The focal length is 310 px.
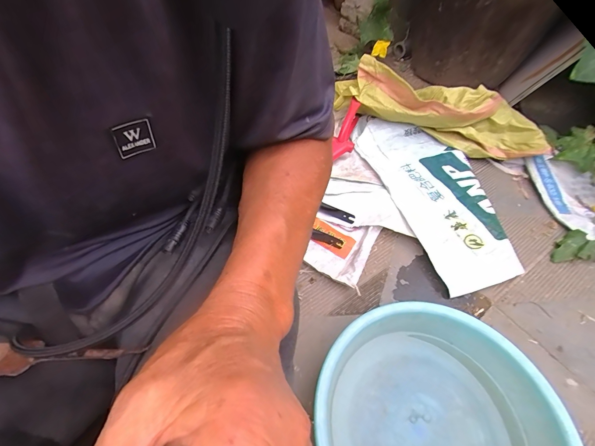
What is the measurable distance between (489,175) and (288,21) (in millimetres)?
950

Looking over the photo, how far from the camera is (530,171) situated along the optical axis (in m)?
0.864

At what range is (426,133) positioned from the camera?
3.295 feet

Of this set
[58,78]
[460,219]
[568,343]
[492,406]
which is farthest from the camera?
[460,219]

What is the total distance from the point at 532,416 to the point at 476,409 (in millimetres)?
80

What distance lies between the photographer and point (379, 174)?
37.12 inches

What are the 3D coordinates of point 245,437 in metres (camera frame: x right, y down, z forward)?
(-0.017, 0.068, 0.098)

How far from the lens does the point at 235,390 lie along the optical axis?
0.109m

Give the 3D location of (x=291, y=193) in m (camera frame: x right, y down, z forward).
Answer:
(-0.005, -0.023, 0.238)

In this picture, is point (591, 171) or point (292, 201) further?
point (591, 171)

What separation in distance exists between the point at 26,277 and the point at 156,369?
0.173 metres

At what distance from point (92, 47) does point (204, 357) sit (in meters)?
0.148

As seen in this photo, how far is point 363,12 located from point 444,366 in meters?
1.291

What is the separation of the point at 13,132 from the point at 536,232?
99.2 centimetres

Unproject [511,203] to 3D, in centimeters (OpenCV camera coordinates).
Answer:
(59.2, -5.3, 84.8)

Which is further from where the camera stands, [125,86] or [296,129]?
[296,129]

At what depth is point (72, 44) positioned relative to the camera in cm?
13.6

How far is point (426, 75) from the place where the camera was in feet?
4.033

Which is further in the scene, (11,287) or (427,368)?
(427,368)

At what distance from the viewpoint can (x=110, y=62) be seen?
0.150 m

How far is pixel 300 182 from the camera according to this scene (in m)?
0.248

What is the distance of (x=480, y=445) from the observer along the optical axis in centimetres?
51.2

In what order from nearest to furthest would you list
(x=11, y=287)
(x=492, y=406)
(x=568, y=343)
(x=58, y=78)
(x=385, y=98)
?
(x=58, y=78) < (x=11, y=287) < (x=492, y=406) < (x=568, y=343) < (x=385, y=98)
